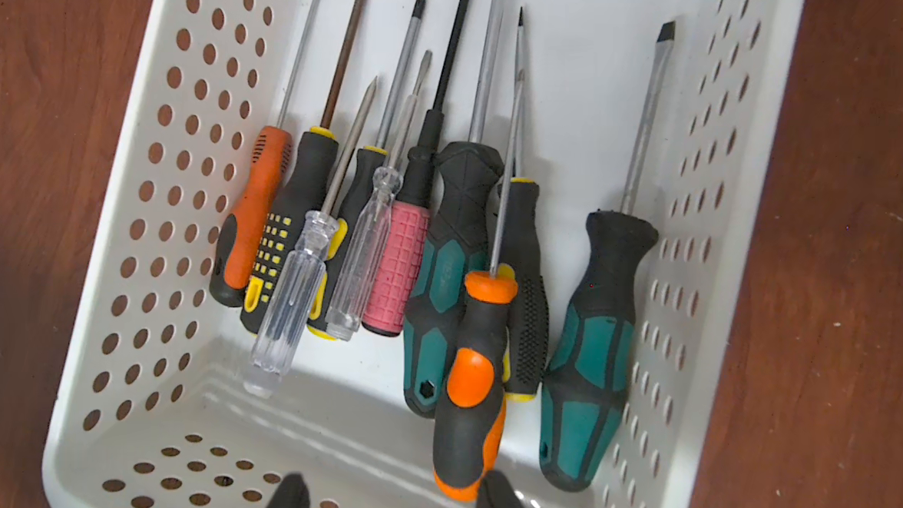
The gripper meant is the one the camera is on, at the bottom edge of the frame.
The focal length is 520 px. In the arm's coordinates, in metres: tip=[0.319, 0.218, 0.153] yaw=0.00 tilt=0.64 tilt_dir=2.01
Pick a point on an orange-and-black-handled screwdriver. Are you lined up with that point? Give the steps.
Orange-and-black-handled screwdriver: at (470, 402)
Going straight down, the gripper lands at: (472, 383)
Offset right in the image ≈ -0.001 m
Offset up in the image ≈ -0.006 m
Image right, in the arm's axes = (cos(yaw), sin(yaw)) = (cos(0.00), sin(0.00)) = (1.000, 0.000)
Image up, in the arm's axes = (-sin(yaw), cos(yaw)) = (0.000, 1.000)
Move = offset right × image right + offset up × image up = -0.001 × (1.000, 0.000) + (-0.006) × (0.000, 1.000) = (-0.001, -0.006) m
Target = tip + move = (0.319, 0.218) + (-0.001, -0.006) = (0.318, 0.212) m
Length of the move = √((-0.001)² + (-0.006)²) = 0.006 m
Lined up (within 0.02 m)? 0.006 < 0.02, so yes
